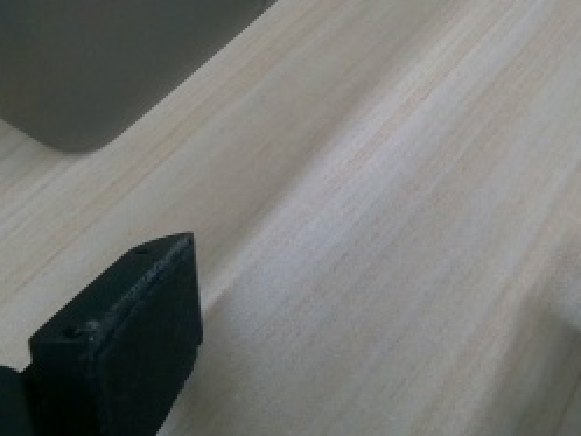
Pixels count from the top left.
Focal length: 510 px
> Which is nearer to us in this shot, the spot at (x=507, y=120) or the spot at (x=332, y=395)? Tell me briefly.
Going with the spot at (x=332, y=395).
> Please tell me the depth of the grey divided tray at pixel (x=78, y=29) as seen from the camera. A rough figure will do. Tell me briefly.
I'd estimate 11 cm.
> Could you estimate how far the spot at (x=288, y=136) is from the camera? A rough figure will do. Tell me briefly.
Roughly 13 cm.
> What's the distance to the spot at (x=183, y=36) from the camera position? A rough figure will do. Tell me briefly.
I'd estimate 13 cm.
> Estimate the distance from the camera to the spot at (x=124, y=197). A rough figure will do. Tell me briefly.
Close to 13 cm.
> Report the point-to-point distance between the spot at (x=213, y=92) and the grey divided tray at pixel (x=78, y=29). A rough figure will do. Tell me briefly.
~4 cm
